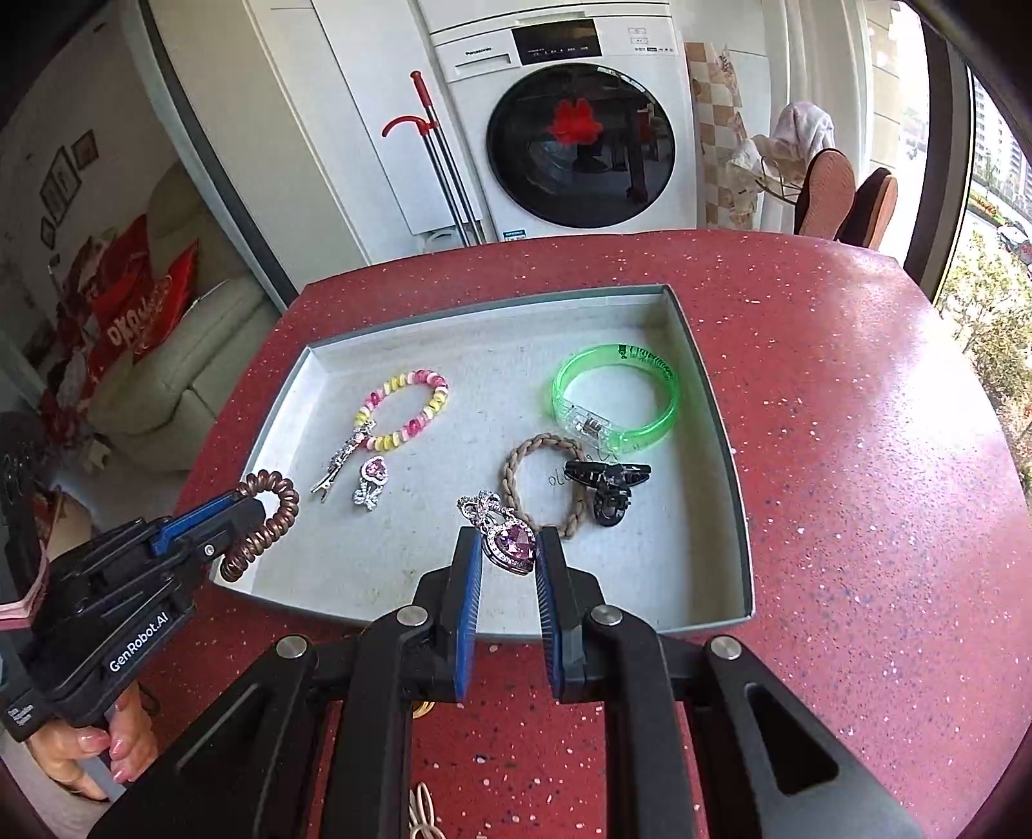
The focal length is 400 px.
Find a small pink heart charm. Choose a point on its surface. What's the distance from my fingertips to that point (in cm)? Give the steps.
Where the fingertips would meet: pixel (508, 550), depth ≈ 12.9 cm
Small pink heart charm: pixel (373, 481), depth ≈ 23.0 cm
Ahead = object depth - fingertip depth = 23.0 - 12.9 = 10.1 cm
Right of the fingertips ≈ -8.1 cm
Down from the fingertips ≈ -1.2 cm
Total distance = √(ahead² + right² + down²) = √(10.1² + (-8.1)² + (-1.2)²) = 13.0 cm
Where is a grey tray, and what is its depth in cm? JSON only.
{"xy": [710, 388], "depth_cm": 18.0}
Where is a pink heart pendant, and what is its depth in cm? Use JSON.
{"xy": [510, 543], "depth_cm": 12.8}
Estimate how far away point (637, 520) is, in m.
0.186
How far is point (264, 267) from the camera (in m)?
0.883
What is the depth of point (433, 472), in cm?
23.2
